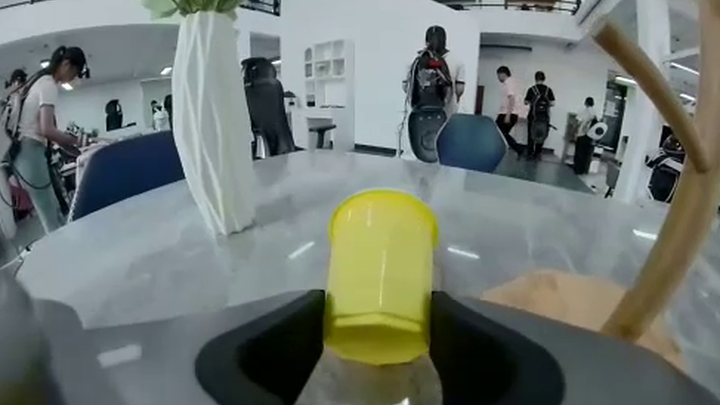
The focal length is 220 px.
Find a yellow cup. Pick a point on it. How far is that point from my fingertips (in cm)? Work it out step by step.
Where the fingertips would meet: at (366, 289), depth: about 10.7 cm
Yellow cup: at (383, 234), depth: about 10.6 cm
Ahead = object depth - fingertip depth = 10.6 - 10.7 = -0.1 cm
Right of the fingertips: about 0.9 cm
Down from the fingertips: about -2.9 cm
Straight-line distance = sqrt(ahead^2 + right^2 + down^2) = sqrt((-0.1)^2 + 0.9^2 + (-2.9)^2) = 3.0 cm
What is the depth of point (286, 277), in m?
0.16
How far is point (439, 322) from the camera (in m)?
0.08
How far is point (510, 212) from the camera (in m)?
0.27
